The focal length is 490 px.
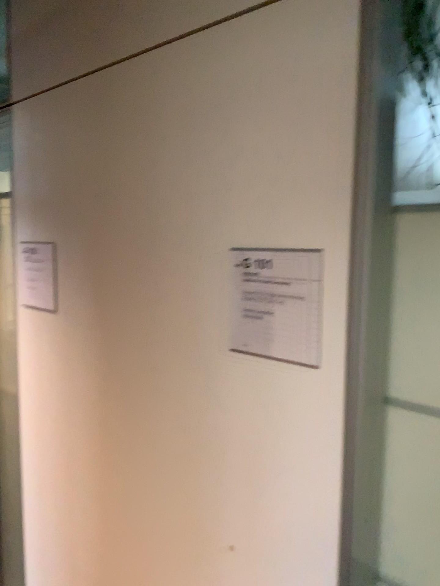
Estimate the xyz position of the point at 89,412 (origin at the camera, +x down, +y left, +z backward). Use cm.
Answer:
(37, 38, -144)

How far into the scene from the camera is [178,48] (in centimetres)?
107

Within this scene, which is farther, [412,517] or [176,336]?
[176,336]

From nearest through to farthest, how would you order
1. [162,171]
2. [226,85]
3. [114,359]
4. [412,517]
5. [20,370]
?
1. [412,517]
2. [226,85]
3. [162,171]
4. [114,359]
5. [20,370]

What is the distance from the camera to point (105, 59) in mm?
1268

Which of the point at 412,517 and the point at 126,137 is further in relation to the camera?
the point at 126,137

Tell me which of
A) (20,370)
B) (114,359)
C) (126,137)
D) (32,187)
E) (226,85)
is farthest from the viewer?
(20,370)

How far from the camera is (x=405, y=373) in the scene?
875 mm

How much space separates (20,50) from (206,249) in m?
1.09

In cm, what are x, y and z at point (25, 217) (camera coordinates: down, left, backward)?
(-24, 66, -166)

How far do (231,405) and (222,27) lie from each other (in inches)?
30.5

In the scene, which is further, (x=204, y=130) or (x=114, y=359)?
(x=114, y=359)

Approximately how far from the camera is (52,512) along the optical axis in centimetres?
166

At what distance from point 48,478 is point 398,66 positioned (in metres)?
1.61

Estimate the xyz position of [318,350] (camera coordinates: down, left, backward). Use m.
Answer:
(0.11, -0.18, -0.88)

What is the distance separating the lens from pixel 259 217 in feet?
3.09

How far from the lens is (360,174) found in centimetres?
80

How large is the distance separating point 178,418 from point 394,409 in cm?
49

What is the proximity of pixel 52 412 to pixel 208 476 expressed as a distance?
0.74 m

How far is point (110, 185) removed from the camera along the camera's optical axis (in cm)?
129

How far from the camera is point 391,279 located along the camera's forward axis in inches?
34.6

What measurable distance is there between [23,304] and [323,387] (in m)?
1.21

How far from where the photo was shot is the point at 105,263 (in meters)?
1.33
